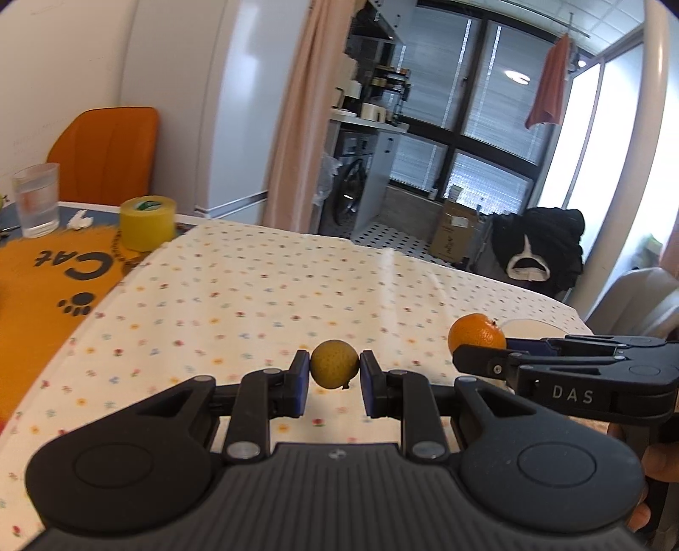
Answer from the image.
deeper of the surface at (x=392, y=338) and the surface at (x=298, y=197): The surface at (x=298, y=197).
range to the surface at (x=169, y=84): 710 mm.
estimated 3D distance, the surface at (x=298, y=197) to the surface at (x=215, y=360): 1040 mm.
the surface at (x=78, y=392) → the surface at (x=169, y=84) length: 927 mm.
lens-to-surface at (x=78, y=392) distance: 162 mm.
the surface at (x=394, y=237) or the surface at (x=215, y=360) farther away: The surface at (x=394, y=237).
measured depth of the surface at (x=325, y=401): 228 mm.
